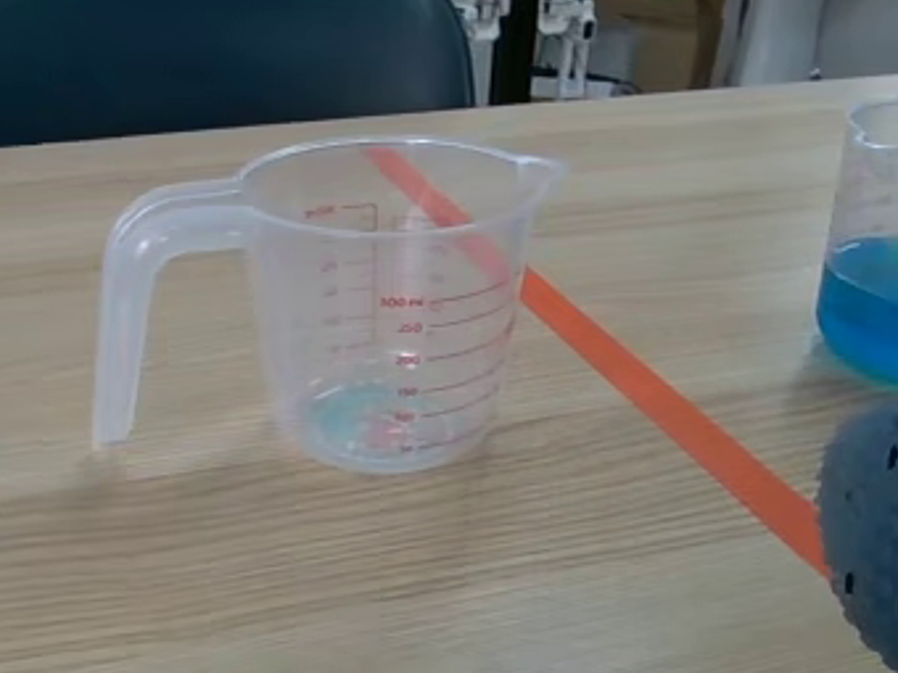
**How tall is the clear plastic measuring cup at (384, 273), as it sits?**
Approx. 0.086 meters

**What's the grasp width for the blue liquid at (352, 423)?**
Approx. 0.030 meters

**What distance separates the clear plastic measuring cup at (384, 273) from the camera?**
Approx. 0.280 meters

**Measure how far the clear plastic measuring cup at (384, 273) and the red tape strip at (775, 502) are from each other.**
Approx. 0.142 meters

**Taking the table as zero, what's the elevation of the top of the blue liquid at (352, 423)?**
Approx. 0.031 meters

